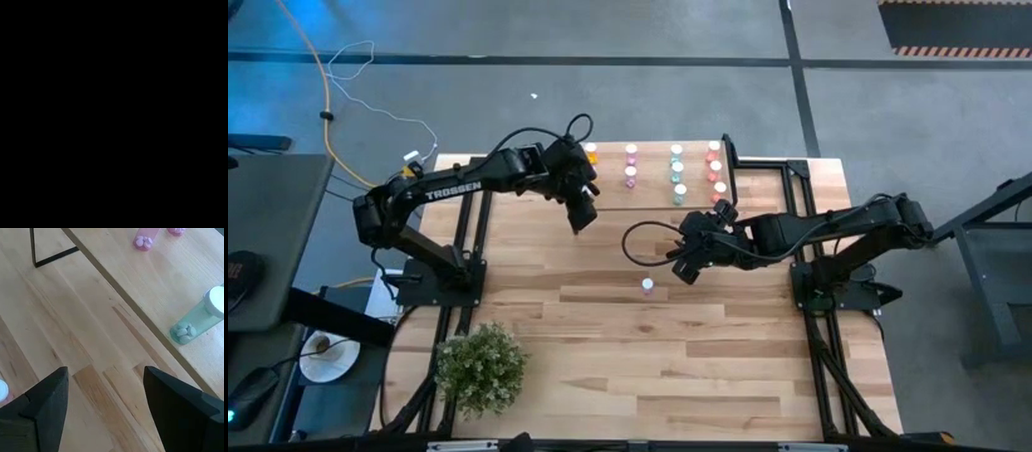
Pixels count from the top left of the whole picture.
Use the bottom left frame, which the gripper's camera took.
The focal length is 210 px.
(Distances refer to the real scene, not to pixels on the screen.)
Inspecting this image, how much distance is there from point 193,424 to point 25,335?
0.308m

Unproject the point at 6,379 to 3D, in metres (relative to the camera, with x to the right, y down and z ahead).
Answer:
(-0.155, 0.058, 0.291)

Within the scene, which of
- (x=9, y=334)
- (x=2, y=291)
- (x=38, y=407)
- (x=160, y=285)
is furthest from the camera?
(x=2, y=291)

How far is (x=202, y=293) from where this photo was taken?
0.254 metres

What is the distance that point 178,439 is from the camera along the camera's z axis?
0.251ft

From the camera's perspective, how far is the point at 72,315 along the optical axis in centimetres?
36.4

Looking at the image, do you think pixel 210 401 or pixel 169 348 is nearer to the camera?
pixel 210 401

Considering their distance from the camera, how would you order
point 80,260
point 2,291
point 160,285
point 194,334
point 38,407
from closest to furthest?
point 38,407
point 194,334
point 160,285
point 2,291
point 80,260

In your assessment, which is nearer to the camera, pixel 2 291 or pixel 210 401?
pixel 210 401

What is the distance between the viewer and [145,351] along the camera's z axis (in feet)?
1.237

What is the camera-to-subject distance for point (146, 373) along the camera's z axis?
0.345 feet

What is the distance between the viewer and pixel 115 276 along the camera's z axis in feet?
0.758

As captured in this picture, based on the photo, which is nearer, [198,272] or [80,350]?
[198,272]

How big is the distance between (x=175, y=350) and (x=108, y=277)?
0.349ft

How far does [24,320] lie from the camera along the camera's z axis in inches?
13.16

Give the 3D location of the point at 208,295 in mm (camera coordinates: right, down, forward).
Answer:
(72, -33, 165)

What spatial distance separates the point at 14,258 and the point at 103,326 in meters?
0.215

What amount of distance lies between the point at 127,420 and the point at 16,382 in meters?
0.176

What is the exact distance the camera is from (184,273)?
0.260m

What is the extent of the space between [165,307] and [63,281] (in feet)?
0.758

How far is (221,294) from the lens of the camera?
0.167m

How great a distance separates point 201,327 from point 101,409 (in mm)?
193

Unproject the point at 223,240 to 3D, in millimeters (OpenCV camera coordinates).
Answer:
(156, -140, 309)
